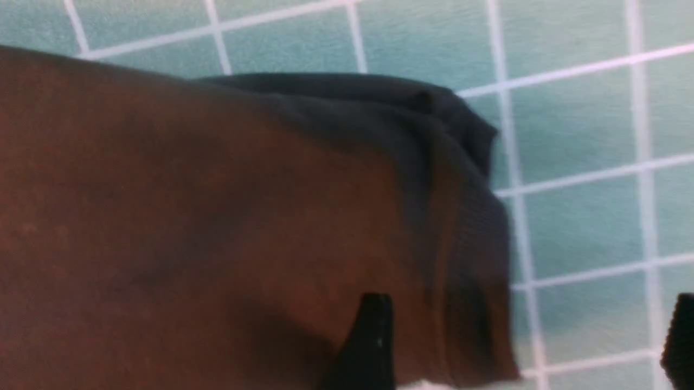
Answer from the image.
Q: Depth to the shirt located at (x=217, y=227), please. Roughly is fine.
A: I'd say 18cm.
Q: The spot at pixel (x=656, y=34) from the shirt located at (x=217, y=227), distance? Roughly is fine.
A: Around 17cm, point to point.
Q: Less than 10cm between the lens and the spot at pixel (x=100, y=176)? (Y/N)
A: N
